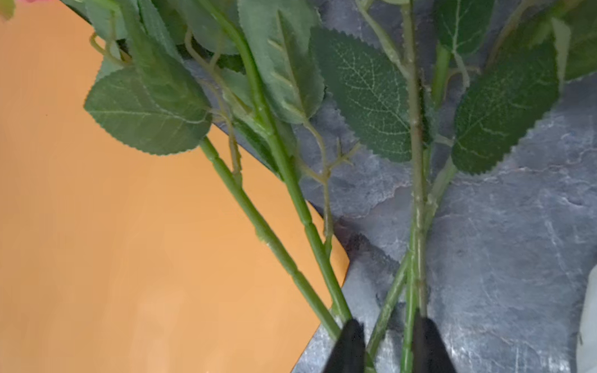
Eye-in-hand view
<question>If I'm looking through this camera, how far away is the spot at (129, 352)?</question>
<answer>26.9 cm</answer>
<question>Give the 3D distance separating the spot at (471, 309) and the spot at (50, 41).</question>
<answer>25.9 cm</answer>
<question>Distance of the spot at (264, 72) relative to the spot at (62, 167)?</question>
<answer>16.5 cm</answer>
<question>What's the straight distance from the spot at (129, 352) over to the spot at (588, 215)?</question>
<answer>26.0 cm</answer>
<question>camera to the spot at (217, 282) longer than camera to the spot at (471, 309)? Return a boolean.</question>
<answer>true</answer>
<question>Please tell me the depth of the spot at (588, 215) as seen from the camera.</question>
<answer>12.0 cm</answer>
<question>How far into the scene is the spot at (50, 41), counting from the camera?</question>
<answer>24.3 cm</answer>
<question>Does the spot at (264, 72) lie beyond 40 cm of the camera? Return a boolean.</question>
<answer>false</answer>
